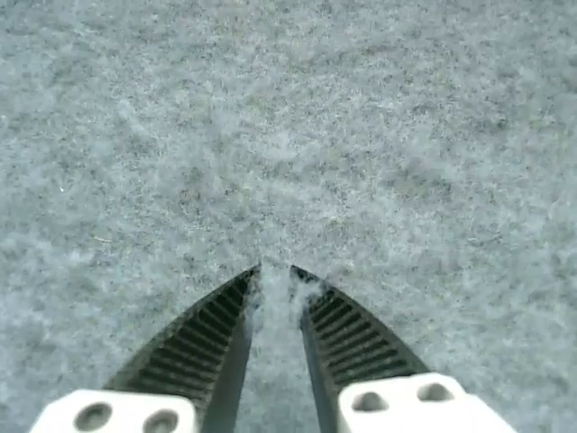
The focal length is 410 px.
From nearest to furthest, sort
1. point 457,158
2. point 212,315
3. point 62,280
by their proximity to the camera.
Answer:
point 212,315
point 62,280
point 457,158

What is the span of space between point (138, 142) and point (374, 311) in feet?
0.38

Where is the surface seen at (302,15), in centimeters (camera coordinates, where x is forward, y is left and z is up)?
(18.6, -0.6, 9.1)

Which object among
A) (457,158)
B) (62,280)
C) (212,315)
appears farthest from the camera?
(457,158)

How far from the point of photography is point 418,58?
0.607ft

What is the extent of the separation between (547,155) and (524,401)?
10.2cm

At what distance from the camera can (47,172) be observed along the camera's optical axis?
15.9cm

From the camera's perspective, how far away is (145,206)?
159mm

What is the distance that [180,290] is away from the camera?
15.2cm

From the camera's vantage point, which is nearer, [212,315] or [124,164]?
[212,315]

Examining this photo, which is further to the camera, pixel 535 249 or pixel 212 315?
pixel 535 249

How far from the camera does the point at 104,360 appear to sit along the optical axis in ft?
0.47

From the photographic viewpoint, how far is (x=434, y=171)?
0.562 ft

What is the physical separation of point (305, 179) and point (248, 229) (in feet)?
0.10

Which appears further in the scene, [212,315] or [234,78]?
[234,78]

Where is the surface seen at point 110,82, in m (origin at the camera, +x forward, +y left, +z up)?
(0.171, 0.075, 0.056)

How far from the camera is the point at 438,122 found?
0.18 meters

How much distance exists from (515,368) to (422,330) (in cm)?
3.7

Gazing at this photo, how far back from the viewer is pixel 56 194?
0.517ft

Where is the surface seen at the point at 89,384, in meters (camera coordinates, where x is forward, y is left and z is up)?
(0.142, 0.069, -0.059)

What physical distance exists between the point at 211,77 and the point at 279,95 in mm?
30

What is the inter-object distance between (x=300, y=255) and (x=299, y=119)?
0.191 feet

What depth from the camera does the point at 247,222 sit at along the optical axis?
16.1 cm
